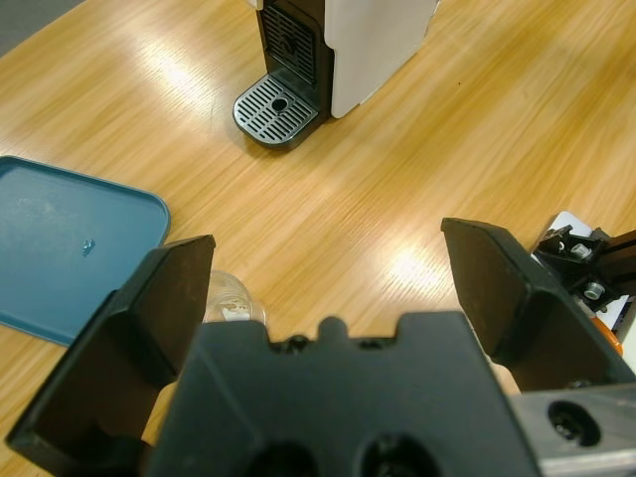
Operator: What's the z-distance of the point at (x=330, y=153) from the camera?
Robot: 0.358m.
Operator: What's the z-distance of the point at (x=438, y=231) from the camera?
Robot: 0.337m.
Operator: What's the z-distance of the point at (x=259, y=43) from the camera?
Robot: 0.400m.
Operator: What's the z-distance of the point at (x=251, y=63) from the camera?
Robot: 0.390m.
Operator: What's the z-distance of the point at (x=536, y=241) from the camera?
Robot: 0.338m.
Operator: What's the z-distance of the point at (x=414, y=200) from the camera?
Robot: 0.347m.
